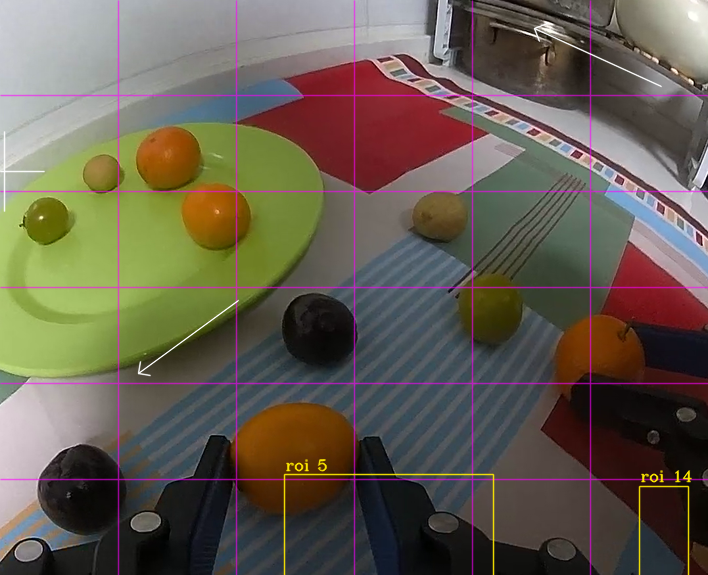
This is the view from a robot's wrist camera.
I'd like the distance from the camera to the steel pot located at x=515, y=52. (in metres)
0.419
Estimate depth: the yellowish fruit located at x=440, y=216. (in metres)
0.197
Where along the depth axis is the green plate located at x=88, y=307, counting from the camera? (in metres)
0.156
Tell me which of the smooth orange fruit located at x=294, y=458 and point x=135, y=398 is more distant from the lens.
point x=135, y=398
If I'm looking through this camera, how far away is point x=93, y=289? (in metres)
0.165
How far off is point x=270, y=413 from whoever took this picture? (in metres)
0.105
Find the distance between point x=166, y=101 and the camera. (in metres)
0.280
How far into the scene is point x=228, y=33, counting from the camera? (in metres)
0.300
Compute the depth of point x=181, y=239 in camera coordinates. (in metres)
0.192
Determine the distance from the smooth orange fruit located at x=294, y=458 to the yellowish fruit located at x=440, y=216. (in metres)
0.141
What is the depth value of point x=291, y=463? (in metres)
0.096
